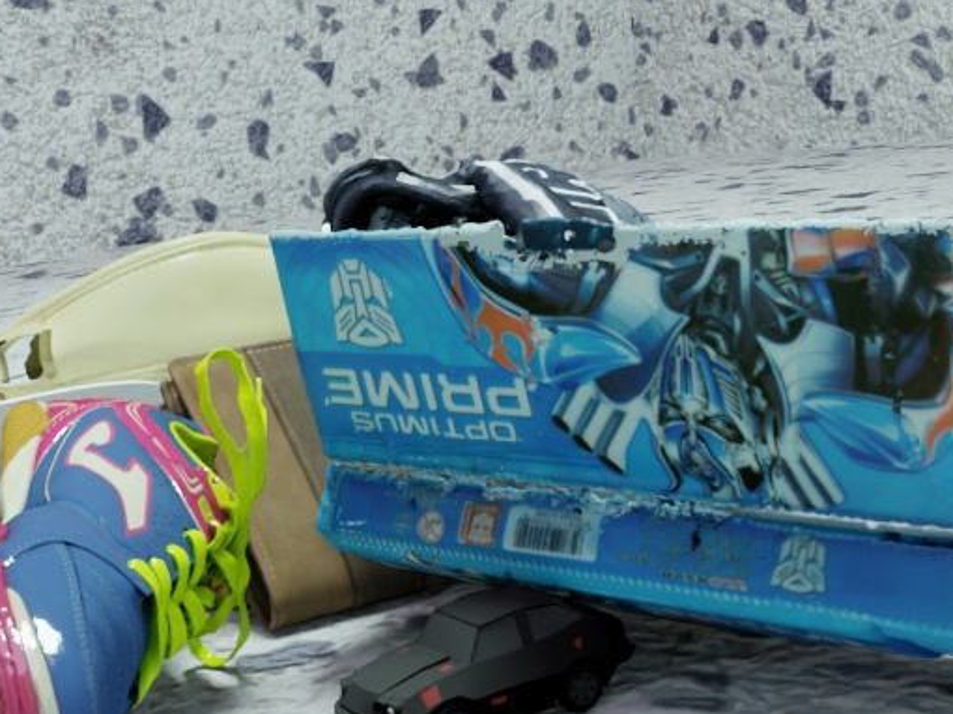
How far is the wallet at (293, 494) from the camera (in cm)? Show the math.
Opposite edges: (246, 347), (354, 612)
Actual span ≈ 11.1 cm
Span in the image = √((354 − 246)² + (612 − 347)²) = 286 px
Focal length ≈ 1710 px
Distance = focal length × actual span / span in the image = 1710 × 11.1 / 286 = 66.4 cm
